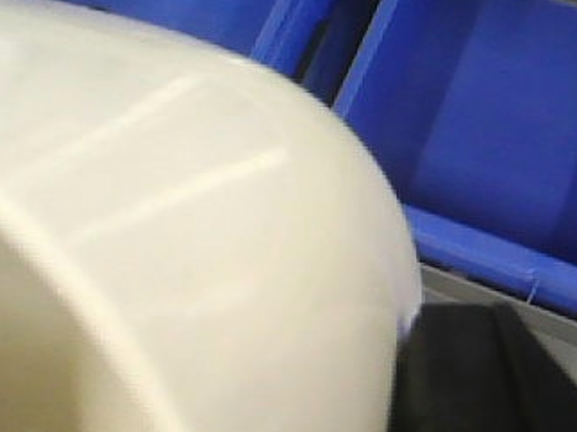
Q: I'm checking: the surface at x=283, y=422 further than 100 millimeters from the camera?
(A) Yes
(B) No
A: (B)
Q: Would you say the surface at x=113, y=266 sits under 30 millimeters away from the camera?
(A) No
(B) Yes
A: (A)
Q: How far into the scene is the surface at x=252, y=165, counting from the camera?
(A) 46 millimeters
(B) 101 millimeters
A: (B)
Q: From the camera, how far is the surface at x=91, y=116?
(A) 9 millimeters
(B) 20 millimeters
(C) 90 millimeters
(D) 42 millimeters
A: (C)
